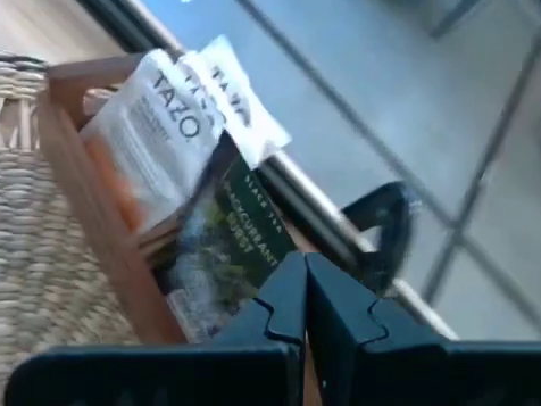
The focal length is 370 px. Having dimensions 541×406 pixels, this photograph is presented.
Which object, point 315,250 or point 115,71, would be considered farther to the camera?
point 315,250

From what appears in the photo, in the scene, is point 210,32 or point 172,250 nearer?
point 172,250

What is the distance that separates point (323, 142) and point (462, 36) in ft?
6.286

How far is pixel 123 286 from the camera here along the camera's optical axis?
0.586 feet

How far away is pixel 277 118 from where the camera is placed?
1.555 metres

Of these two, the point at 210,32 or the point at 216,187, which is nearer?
the point at 216,187

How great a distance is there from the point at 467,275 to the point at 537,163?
54.26 inches

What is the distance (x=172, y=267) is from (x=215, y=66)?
0.102m

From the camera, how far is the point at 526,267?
6.519 feet

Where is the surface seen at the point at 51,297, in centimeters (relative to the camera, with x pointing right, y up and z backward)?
(-10.7, -4.6, -18.1)

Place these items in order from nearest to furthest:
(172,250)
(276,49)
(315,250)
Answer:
1. (172,250)
2. (315,250)
3. (276,49)

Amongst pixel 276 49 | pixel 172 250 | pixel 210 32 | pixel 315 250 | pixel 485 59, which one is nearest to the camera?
pixel 172 250

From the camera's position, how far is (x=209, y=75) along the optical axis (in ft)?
0.598

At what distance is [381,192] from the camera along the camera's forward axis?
0.999 feet

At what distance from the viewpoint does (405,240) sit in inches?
10.24

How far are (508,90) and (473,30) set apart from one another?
56.4 centimetres

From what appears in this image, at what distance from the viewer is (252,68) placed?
1.608m

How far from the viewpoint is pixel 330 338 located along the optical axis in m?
0.077

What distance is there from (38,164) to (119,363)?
0.206 metres

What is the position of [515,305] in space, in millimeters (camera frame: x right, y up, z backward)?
(1225, -512, -1819)

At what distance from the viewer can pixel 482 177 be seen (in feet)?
6.960

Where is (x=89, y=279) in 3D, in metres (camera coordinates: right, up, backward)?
(-0.094, -0.039, -0.192)

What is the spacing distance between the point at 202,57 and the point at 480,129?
8.508 feet
